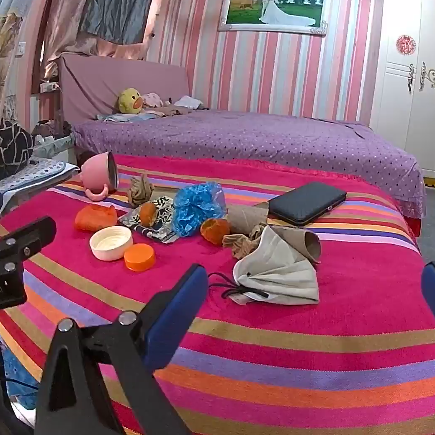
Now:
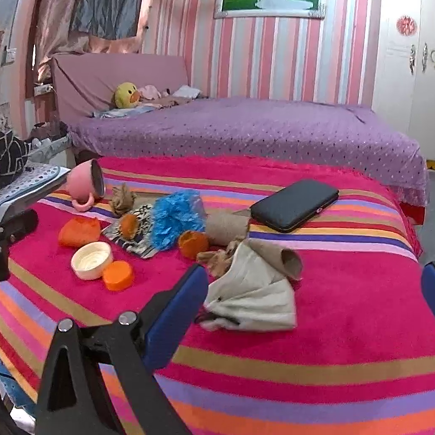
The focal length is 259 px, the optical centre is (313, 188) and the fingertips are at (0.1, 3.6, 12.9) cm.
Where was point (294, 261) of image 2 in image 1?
[314, 245]
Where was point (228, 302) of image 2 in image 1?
[257, 276]
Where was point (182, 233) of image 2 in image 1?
[204, 221]
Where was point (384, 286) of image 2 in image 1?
[394, 272]
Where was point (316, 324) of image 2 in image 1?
[336, 300]
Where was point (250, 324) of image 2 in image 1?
[278, 297]
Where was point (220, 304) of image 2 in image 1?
[250, 278]
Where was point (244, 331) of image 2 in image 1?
[272, 304]
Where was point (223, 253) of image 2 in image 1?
[247, 237]
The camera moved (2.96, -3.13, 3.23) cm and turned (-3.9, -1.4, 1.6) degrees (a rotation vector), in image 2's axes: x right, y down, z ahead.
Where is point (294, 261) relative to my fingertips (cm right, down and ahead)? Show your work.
Same point in image 1: (314, 245)
Lens distortion: small
Corrected for the turn = (314, 245) rotated by (3.9, 1.4, -1.6) degrees = (322, 227)
Shift in y = 227 − 261 = -34 px
Pixels from centre = 227 − 188 = 39 px
Depth = (focal length × move down − pixels from centre × move ahead) ÷ shift = (259 × (-3.13) − 39 × 3.23) ÷ (-34) = (-810.67 − 125.97) ÷ (-34) = -936.64 ÷ (-34) = 27.5 cm
Right of the camera ≈ -2.1 cm
Down from the camera ≈ 8.0 cm
From the fingertips = (right, down, depth) − fingertips = (-2.1, 8.0, 27.5) − (0.1, 3.6, 12.9) = (-2.2, 4.4, 14.6) cm
If I closed now, would that point be between the fingertips? no
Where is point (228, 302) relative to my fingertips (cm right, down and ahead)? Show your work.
Same point in image 1: (257, 276)
Lens distortion: too large to triangulate
Depth by eye ≈ 20.4 cm
Right of the camera ≈ -7.5 cm
Down from the camera ≈ 10.1 cm
From the fingertips = (right, down, depth) − fingertips = (-7.5, 10.1, 20.4) − (0.1, 3.6, 12.9) = (-7.6, 6.5, 7.5) cm
If I closed now, would that point be between the fingertips? no
